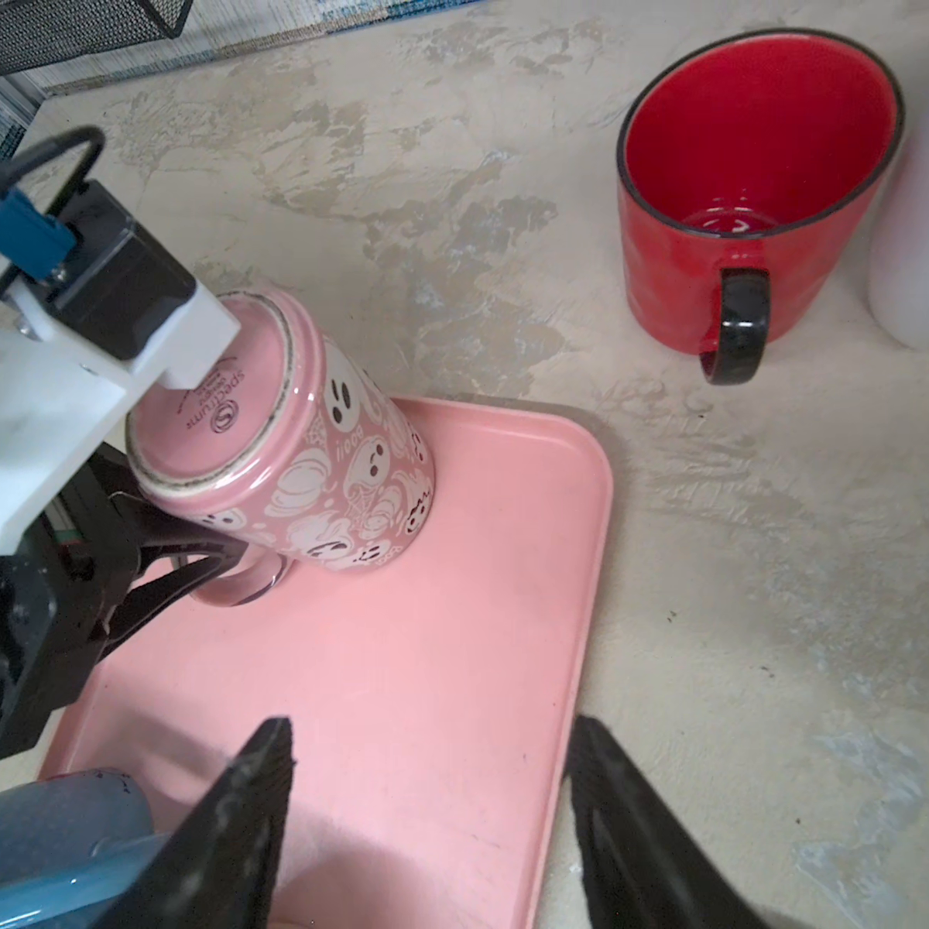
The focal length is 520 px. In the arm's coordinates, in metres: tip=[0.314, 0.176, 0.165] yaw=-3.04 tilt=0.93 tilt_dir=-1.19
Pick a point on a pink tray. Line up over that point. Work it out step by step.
Pink tray: pixel (420, 663)
Where the gripper would land: (545, 726)
Error right in the picture ≈ -0.056 m
Error up in the picture ≈ 0.025 m
Picture right, in the arm's axes = (cos(yaw), sin(yaw)) = (cos(-3.04), sin(-3.04)) = (-0.995, -0.101)
Picture up, in the arm's axes = (-sin(yaw), cos(yaw)) = (0.101, -0.995)
Move = error right * picture right + error up * picture up = -0.056 * (-0.995, -0.101) + 0.025 * (0.101, -0.995) = (0.058, -0.019) m
Goal = tip + move = (0.314, 0.176) + (0.058, -0.019) = (0.372, 0.157) m
Length of the move = sqrt(0.058^2 + (-0.019)^2) = 0.061 m
Lined up to begin with (within 0.02 m)? 0.061 >= 0.02, so no
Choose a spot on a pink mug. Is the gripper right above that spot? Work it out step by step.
Pink mug: pixel (281, 453)
Where the gripper would land: (545, 726)
Error right in the picture ≈ -0.059 m
Error up in the picture ≈ 0.077 m
Picture right, in the arm's axes = (cos(yaw), sin(yaw)) = (cos(-3.04), sin(-3.04)) = (-0.995, -0.101)
Picture up, in the arm's axes = (-sin(yaw), cos(yaw)) = (0.101, -0.995)
Move = error right * picture right + error up * picture up = -0.059 * (-0.995, -0.101) + 0.077 * (0.101, -0.995) = (0.066, -0.071) m
Goal = tip + move = (0.314, 0.176) + (0.066, -0.071) = (0.380, 0.105) m
Length of the move = sqrt(0.066^2 + (-0.071)^2) = 0.097 m
Lined up (within 0.02 m)? 0.097 >= 0.02, so no
